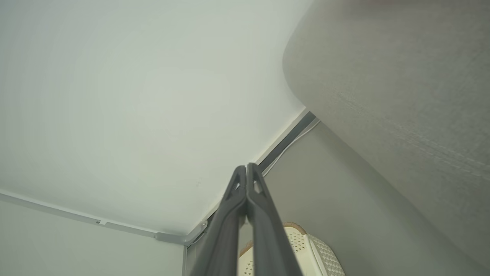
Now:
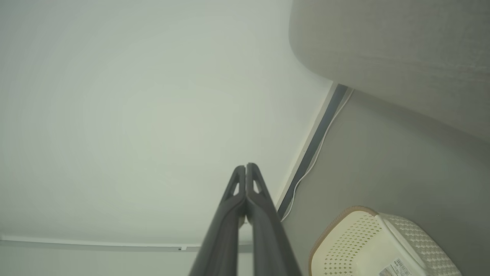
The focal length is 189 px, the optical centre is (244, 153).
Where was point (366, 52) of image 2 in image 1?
[346, 95]
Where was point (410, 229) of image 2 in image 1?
[327, 254]
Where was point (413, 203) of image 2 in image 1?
[335, 232]
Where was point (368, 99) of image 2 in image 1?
[326, 135]
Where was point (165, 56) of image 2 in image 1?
[157, 16]
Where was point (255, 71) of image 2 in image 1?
[241, 71]
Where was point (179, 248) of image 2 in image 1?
[97, 221]
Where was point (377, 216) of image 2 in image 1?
[305, 235]
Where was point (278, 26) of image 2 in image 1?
[276, 40]
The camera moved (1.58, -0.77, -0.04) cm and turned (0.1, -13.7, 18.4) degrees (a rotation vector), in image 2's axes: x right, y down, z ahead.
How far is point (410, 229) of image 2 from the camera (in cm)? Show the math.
Match in image 1: (327, 254)
Lens distortion: too large to triangulate
Depth by eye ≈ 36.5 cm
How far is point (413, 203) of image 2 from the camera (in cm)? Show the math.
Match in image 1: (335, 232)
Lens distortion: too large to triangulate
Depth by eye ≈ 43.0 cm
